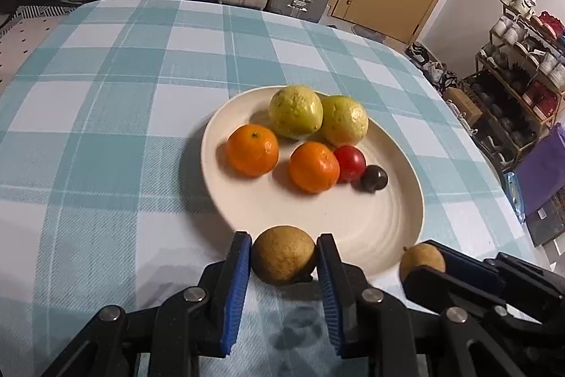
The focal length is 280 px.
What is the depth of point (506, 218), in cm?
32.4
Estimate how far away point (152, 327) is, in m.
0.07
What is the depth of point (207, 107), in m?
0.26
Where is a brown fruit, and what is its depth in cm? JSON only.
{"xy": [283, 254], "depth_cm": 10.9}
